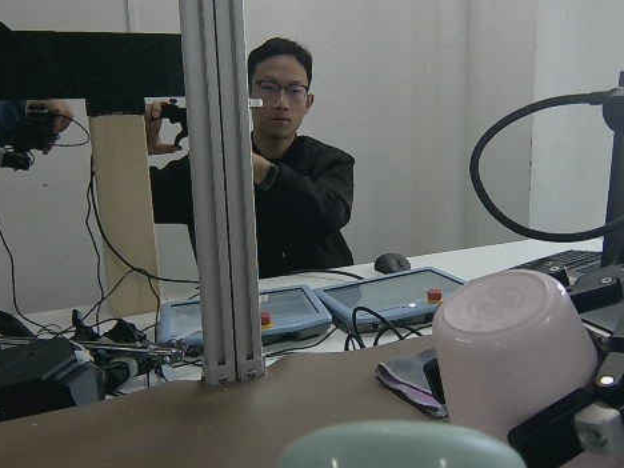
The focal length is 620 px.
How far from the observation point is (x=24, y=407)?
2.305 feet

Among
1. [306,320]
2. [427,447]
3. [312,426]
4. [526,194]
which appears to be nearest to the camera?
[427,447]

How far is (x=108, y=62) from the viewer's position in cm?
116.4

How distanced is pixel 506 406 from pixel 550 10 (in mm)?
2365

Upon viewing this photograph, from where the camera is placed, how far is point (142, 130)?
1209mm

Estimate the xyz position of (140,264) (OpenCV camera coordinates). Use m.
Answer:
(-0.339, 0.061, 1.253)

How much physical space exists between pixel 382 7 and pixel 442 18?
272 millimetres

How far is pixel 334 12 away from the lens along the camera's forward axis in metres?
2.64

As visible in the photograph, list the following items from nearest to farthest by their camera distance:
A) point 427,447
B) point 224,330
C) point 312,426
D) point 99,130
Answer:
point 427,447
point 312,426
point 224,330
point 99,130

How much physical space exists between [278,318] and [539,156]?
1642 mm

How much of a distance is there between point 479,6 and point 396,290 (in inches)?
65.43

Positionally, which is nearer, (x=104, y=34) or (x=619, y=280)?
(x=619, y=280)

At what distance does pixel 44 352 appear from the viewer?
2.573 ft

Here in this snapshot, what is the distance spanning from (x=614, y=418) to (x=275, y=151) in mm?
1543

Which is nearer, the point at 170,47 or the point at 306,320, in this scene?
the point at 306,320

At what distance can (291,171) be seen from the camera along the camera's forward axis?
153.9cm

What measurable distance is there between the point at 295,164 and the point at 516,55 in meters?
1.14

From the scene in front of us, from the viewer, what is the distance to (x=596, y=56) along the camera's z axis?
241.5cm

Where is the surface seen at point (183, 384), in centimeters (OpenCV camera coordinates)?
(-14.6, 17.1, 71.8)

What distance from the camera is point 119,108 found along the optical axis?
3.897 feet

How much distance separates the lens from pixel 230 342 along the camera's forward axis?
2.303 ft

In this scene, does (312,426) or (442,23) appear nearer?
(312,426)

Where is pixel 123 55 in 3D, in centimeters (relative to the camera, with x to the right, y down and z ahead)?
(-35.0, -33.2, 117.0)
